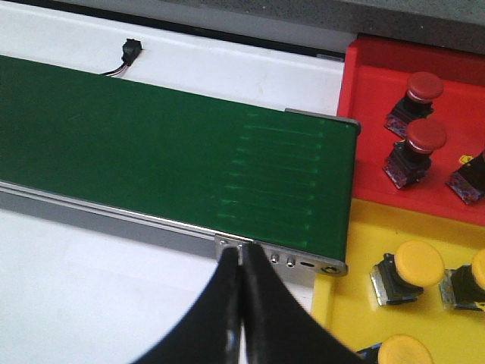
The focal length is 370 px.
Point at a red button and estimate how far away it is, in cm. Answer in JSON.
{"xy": [427, 133], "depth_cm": 36.2}
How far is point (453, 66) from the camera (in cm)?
48.6
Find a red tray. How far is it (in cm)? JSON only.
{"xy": [380, 64], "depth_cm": 51.3}
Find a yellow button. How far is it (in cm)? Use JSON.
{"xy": [420, 265], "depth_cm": 29.3}
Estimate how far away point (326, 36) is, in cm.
51.3
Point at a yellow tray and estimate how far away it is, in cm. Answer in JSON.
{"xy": [345, 309], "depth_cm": 34.9}
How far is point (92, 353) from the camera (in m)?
0.333
